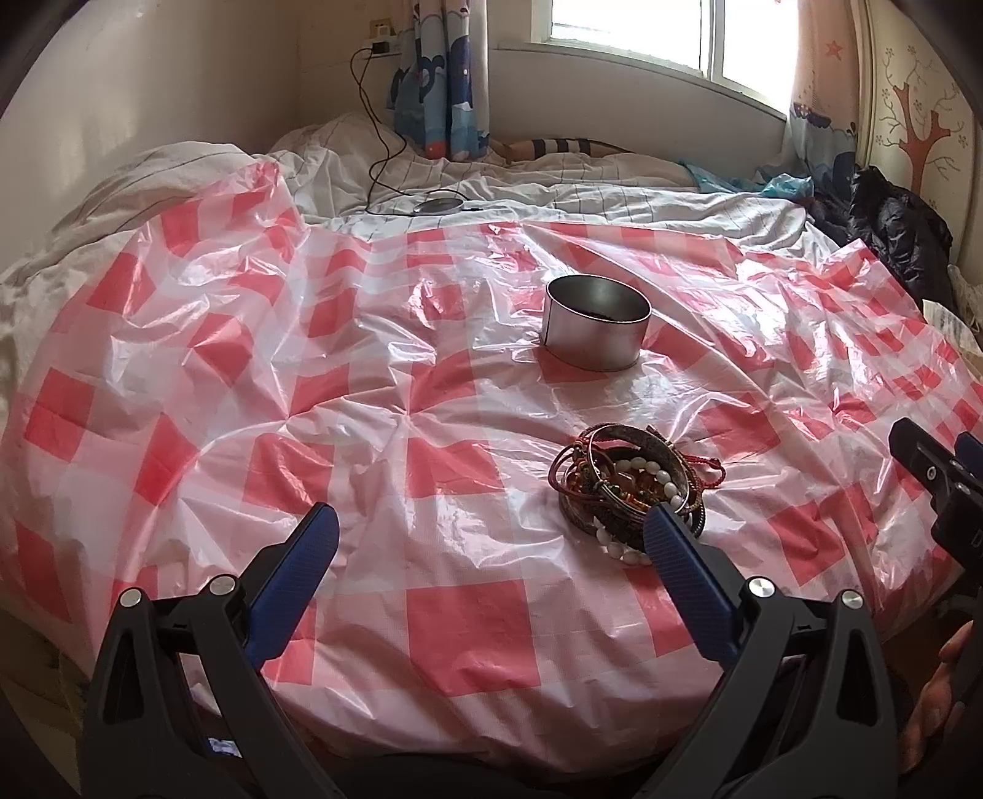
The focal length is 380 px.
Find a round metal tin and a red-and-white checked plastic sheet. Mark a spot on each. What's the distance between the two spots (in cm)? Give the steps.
Round metal tin: at (598, 321), depth ≈ 28.8 cm
Red-and-white checked plastic sheet: at (394, 394), depth ≈ 29.4 cm
Difference across the image ≈ 17.2 cm
Depth difference = 29.4 − 28.8 = 0.6 cm
Total distance = √(difference across the image² + depth difference²) = √(17.2² + 0.6²) = 17.2 cm
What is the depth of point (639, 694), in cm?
12.4
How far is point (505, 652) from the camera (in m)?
0.141
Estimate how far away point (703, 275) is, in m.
0.486
